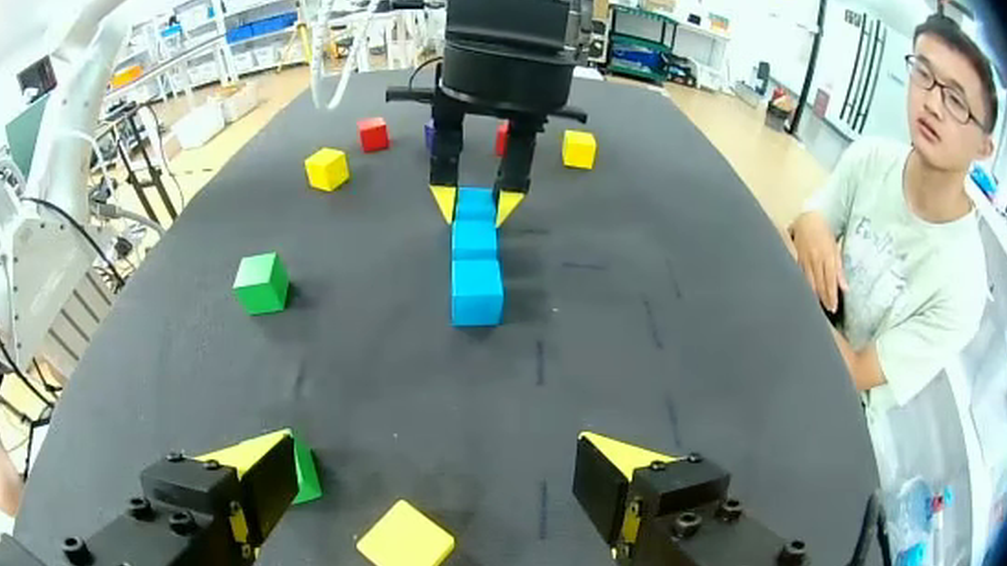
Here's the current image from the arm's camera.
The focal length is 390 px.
### Supposing the image were spun a quarter turn four times, would the blue cube seen at (x=476, y=289) lie to the left or right of the green cube seen at (x=263, y=283)?
a: left
b: right
b

### If a scanner swept across the photo starting from its left edge, which would it reach first, the green cube seen at (x=263, y=283) or the top yellow cube seen at (x=577, y=142)?
a: the top yellow cube
b: the green cube
b

### To make the red cube seen at (x=373, y=131)'s bounding box enclose the top yellow cube seen at (x=577, y=142) as well, do you extend it on the right or left side?
a: right
b: left
a

### If a horizontal line swept up the image from its bottom edge, which would it touch first, the top yellow cube seen at (x=577, y=142) or the green cube seen at (x=263, y=283)?
a: the green cube
b: the top yellow cube
a

